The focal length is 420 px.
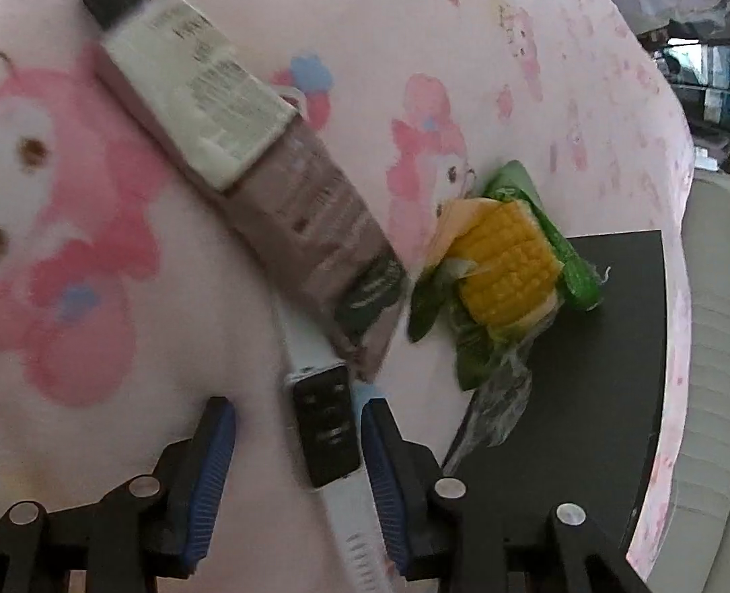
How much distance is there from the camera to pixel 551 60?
1.046ft

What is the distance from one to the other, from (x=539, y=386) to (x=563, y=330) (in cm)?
3.9

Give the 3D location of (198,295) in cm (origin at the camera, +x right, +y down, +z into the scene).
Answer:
(-4.1, 0.0, 9.7)

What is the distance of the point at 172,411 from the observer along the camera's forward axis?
9.3 centimetres

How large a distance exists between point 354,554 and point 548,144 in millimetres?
307

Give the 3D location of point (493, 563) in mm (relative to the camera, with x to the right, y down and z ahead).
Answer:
(24, 44, 57)

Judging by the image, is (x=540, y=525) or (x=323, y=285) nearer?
(x=540, y=525)

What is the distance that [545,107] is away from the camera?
0.290 m

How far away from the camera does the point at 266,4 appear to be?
106mm

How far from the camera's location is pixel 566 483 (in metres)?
0.161

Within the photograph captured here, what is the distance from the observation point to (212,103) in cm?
8.8

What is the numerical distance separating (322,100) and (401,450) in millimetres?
108

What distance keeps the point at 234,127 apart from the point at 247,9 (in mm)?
49

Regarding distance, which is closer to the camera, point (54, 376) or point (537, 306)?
point (54, 376)

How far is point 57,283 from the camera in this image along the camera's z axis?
7.1 centimetres

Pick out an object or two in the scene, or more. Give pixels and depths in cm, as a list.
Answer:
- toy corn (506, 268): 17.1 cm
- long brown carton (297, 201): 10.4 cm
- white tube (190, 89): 8.4 cm

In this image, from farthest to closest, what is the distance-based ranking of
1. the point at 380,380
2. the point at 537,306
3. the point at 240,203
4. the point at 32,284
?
the point at 537,306 > the point at 380,380 > the point at 240,203 > the point at 32,284

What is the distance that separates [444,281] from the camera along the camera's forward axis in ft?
0.575
